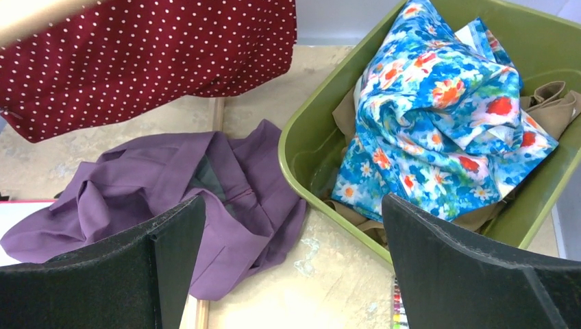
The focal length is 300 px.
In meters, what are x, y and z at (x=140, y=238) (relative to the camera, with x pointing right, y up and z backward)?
(-0.047, -0.021, -0.089)

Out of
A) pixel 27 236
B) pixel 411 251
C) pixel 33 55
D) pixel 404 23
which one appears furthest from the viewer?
pixel 27 236

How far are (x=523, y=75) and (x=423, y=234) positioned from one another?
484 millimetres

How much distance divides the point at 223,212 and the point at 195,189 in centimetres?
6.1

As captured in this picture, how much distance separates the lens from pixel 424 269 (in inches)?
3.98

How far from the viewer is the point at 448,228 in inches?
3.81

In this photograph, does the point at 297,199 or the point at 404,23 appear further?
the point at 297,199

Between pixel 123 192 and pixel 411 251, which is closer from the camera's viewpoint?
pixel 411 251

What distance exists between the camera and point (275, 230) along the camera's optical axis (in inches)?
18.04

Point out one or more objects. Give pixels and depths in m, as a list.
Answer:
- purple garment (136, 184): 0.406 m
- green bin (322, 124): 0.426 m

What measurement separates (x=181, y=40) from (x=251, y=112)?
0.268 m

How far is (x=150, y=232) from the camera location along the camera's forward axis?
0.315ft

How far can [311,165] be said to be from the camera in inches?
18.16

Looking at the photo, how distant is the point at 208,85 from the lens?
1.310 feet

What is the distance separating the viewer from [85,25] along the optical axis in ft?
0.978

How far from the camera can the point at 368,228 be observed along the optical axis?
38.6 centimetres

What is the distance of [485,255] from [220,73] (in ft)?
1.213

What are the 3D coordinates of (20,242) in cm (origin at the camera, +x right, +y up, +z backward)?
(-39.5, -10.5, -42.2)
